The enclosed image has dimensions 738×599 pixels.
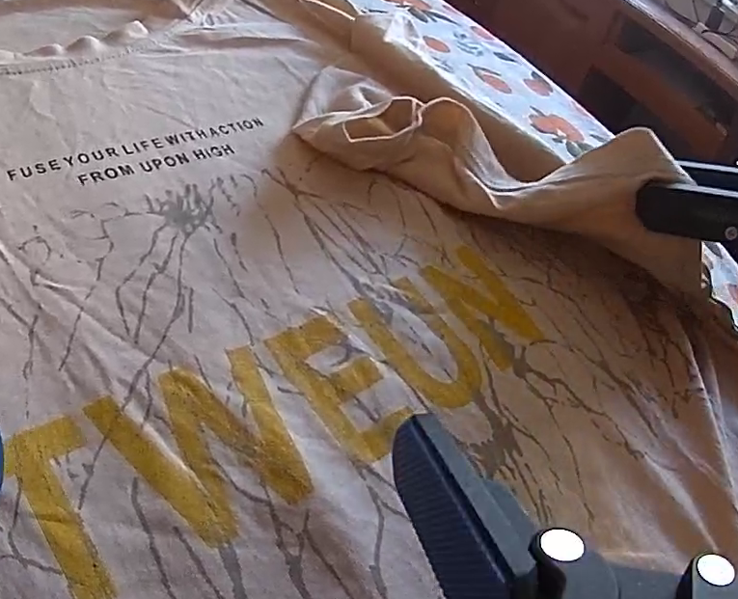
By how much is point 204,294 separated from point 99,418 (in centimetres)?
4.9

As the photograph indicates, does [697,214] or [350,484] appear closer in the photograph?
[350,484]

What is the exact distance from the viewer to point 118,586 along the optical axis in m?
0.10

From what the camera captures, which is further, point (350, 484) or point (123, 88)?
point (123, 88)

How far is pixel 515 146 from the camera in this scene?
265mm

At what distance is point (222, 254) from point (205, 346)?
0.117ft

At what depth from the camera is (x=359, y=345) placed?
17.4cm

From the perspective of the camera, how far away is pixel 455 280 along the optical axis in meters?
0.21

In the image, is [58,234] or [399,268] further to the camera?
[399,268]

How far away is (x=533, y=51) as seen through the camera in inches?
54.93

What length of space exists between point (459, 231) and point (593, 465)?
0.334 ft

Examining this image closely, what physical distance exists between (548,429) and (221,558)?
10.8cm

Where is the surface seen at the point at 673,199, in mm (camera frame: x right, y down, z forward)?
(125, -37, 216)

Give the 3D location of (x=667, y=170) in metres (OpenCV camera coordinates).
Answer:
(0.126, -0.049, 0.220)

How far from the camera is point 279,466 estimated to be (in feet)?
0.45

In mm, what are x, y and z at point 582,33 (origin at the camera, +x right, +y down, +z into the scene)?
(551, -610, 1281)

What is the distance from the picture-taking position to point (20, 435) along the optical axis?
11.7cm

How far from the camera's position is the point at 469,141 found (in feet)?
0.78

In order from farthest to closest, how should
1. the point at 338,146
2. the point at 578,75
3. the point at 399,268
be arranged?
the point at 578,75 → the point at 338,146 → the point at 399,268

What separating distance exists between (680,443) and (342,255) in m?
0.14

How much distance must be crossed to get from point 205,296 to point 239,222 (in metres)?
0.04

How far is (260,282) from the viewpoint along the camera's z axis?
17.6 centimetres

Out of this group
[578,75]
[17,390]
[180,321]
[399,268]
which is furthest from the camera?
[578,75]
